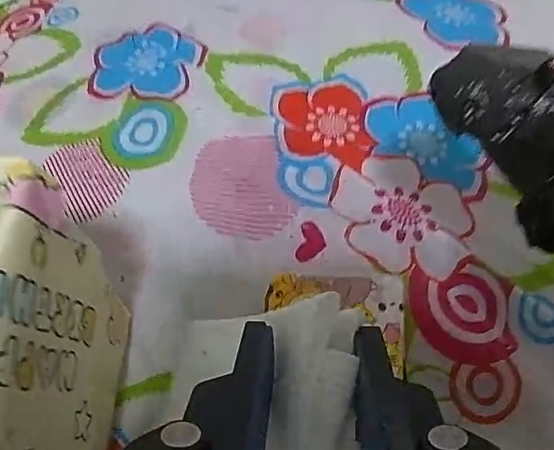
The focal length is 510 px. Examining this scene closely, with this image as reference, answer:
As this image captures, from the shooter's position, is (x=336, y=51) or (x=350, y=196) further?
(x=336, y=51)

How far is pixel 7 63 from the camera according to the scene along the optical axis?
12.21 inches

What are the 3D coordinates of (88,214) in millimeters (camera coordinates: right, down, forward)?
(-91, -4, 235)

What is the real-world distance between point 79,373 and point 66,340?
0.01m

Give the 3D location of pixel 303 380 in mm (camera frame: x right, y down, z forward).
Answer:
(6, 37, 118)

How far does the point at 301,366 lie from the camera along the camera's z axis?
12.0cm

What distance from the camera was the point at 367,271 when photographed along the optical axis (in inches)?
8.49

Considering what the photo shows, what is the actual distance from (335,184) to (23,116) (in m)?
0.19

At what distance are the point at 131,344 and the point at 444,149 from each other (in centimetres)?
18.1

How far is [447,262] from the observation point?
217 millimetres

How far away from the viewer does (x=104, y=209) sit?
23.6 centimetres

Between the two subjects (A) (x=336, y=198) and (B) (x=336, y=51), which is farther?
(B) (x=336, y=51)

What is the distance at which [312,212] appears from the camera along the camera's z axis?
0.23 metres

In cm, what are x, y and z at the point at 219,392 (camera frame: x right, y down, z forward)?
(-1.2, 3.3, 9.8)

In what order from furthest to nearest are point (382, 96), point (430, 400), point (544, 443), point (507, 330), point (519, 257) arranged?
point (382, 96) → point (519, 257) → point (507, 330) → point (544, 443) → point (430, 400)

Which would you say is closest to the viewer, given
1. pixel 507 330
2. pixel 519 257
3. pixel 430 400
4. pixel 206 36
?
pixel 430 400

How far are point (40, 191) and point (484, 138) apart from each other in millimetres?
125

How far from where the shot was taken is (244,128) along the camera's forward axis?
26.2 centimetres

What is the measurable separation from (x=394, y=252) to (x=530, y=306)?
6.6 centimetres

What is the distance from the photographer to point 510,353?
19.1 cm

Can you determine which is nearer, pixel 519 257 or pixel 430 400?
pixel 430 400

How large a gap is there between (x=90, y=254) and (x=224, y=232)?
0.08m

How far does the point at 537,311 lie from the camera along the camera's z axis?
0.661 ft
